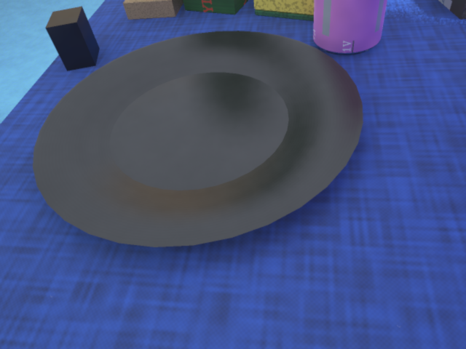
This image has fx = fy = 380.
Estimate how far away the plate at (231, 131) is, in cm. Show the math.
Actual size ≈ 25.0 cm
Edges: (33, 171), (362, 105)
Size in the image = √((362 - 33)² + (171 - 105)²) = 336 px
Distance = focal length × actual size / size in the image = 380 × 25.0 / 336 = 28.3 cm
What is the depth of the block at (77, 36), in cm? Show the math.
Actual size ≈ 4.4 cm
Edges: (54, 46), (91, 31)
Size in the image = √((91 - 54)² + (46 - 31)²) = 40 px
Distance = focal length × actual size / size in the image = 380 × 4.4 / 40 = 41.8 cm
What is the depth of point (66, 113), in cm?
33.2
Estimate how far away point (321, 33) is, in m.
0.363
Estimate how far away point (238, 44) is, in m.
0.380
